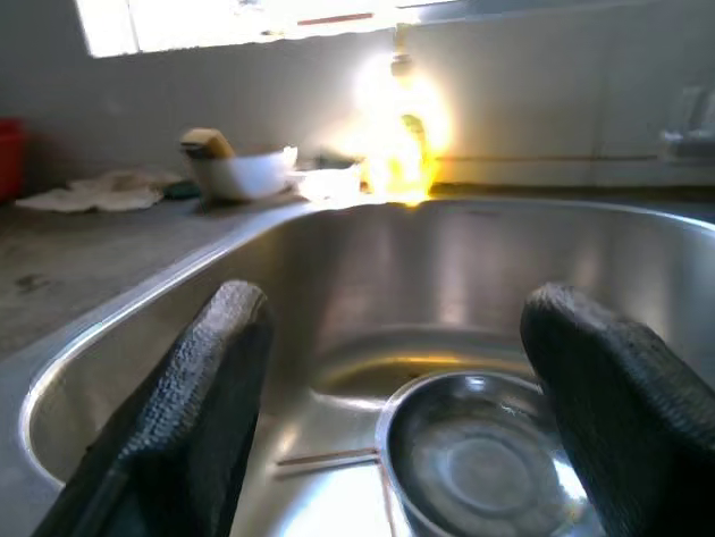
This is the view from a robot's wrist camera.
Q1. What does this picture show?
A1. A robot gripper's two dark fingers reach into a stainless steel sink holding a round metal bowl and thin sticks, with a bright yellow bottle and a white bowl on the counter behind.

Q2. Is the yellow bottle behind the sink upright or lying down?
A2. Upright

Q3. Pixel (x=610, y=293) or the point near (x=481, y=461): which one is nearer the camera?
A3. It looks like the point near (x=481, y=461) is nearer.

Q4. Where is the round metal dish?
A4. In the sink

